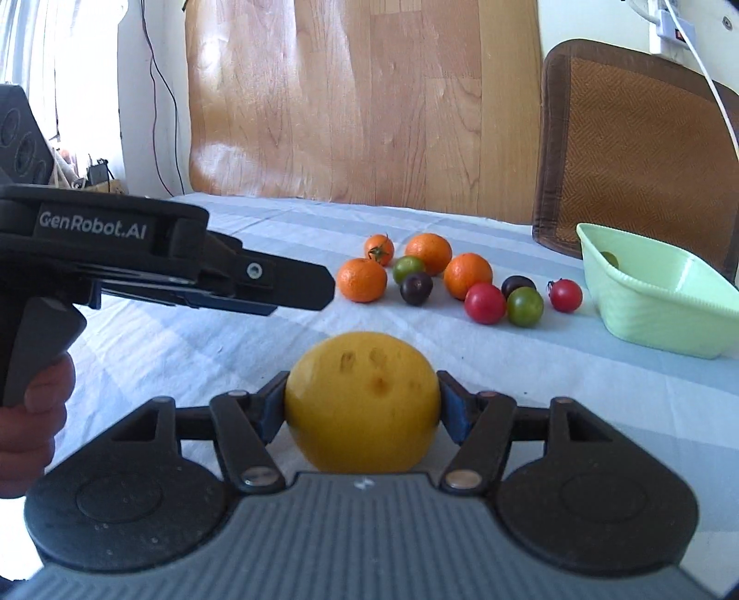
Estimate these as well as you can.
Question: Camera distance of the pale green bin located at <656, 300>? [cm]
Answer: 17.0 cm.

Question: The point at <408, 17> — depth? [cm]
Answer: 40.2 cm.

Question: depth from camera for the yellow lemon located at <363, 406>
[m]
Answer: 0.091 m.

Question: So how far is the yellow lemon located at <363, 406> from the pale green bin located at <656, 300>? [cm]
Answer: 21.8 cm.

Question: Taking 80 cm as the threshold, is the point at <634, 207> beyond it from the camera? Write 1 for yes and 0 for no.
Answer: 0

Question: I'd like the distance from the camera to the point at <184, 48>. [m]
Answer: 0.600 m.

